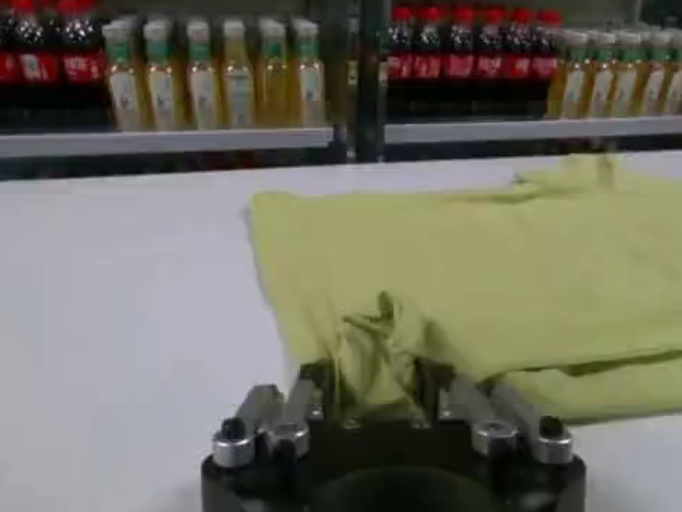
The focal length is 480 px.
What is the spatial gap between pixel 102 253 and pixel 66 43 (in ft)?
2.457

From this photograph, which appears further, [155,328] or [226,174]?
[226,174]

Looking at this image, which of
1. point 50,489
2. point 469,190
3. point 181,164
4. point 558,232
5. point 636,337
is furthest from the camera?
point 181,164

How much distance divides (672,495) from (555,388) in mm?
62

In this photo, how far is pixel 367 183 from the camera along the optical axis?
1.618 ft

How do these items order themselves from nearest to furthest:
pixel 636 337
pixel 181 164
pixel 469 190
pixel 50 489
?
pixel 50 489
pixel 636 337
pixel 469 190
pixel 181 164

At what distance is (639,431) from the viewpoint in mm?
206

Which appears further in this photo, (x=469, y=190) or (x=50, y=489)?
(x=469, y=190)

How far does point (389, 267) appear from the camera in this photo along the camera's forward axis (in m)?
0.337

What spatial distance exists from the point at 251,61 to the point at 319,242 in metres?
0.752

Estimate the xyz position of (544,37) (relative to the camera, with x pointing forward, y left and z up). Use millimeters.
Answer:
(1080, -461, 496)

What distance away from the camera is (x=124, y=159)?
3.849 feet

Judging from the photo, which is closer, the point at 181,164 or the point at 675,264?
the point at 675,264

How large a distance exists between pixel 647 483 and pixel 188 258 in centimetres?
28.7

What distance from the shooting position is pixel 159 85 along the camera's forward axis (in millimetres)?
944

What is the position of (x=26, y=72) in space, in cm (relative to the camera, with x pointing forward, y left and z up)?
(88.7, 57.7, 33.8)

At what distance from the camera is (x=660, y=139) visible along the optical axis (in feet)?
4.466

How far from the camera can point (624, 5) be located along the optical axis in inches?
56.11

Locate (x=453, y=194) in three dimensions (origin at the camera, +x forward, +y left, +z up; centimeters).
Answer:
(46.0, -10.8, 5.9)

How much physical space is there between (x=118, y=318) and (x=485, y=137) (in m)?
1.012

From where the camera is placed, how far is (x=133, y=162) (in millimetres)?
1184

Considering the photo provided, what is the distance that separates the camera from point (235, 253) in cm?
35.0

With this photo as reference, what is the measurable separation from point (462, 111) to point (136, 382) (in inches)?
40.86
